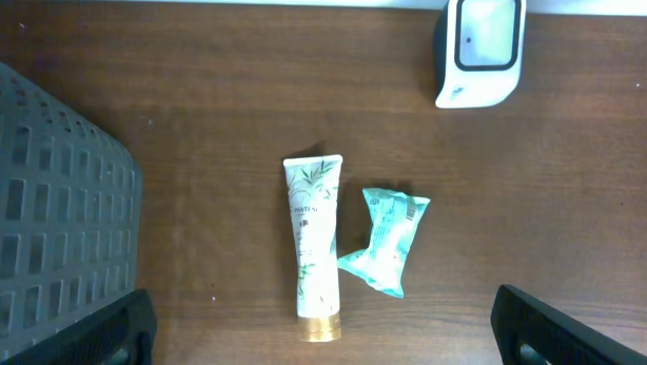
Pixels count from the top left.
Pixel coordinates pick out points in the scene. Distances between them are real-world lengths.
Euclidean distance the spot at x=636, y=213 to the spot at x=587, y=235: 7.4 centimetres
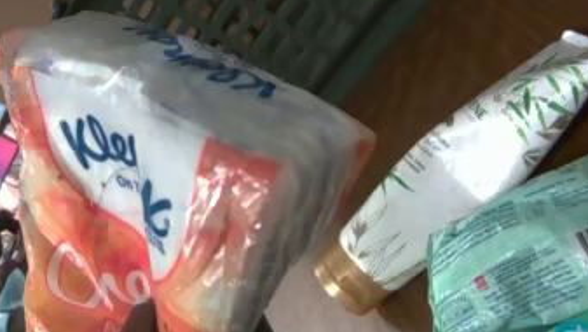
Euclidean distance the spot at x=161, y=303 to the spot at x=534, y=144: 29.9 centimetres
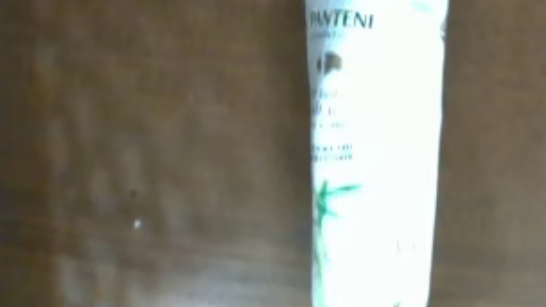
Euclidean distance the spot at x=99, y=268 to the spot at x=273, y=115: 13.4 centimetres
